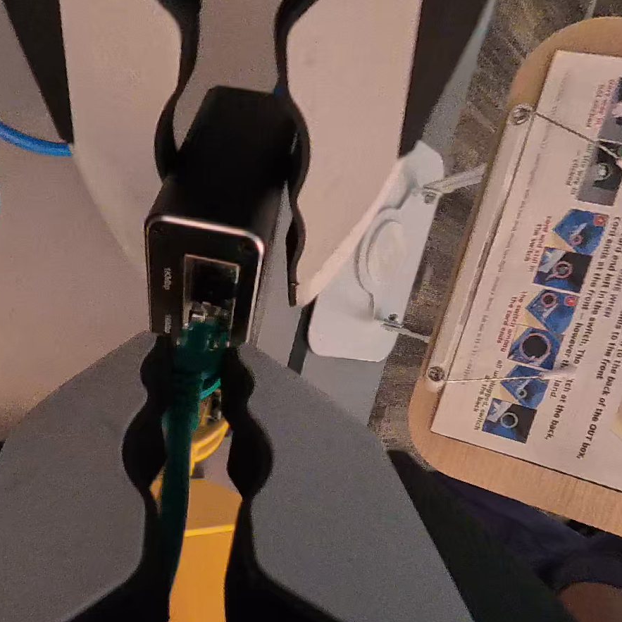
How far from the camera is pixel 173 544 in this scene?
0.109m

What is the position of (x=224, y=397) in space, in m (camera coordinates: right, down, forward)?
(-0.020, 0.020, 0.124)

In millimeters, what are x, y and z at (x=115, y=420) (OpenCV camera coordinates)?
(-36, 20, 95)

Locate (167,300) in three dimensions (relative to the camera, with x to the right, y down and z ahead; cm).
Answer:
(-3.7, -0.2, 14.0)

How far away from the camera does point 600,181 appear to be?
0.453 m

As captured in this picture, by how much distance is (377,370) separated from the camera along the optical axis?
67.2 cm

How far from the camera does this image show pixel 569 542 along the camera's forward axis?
64.0cm

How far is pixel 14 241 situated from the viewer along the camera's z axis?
310 millimetres

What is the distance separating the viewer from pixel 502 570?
0.076 m

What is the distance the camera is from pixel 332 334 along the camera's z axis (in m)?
0.578

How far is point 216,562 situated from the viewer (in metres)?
0.457

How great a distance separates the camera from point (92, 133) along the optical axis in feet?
0.451
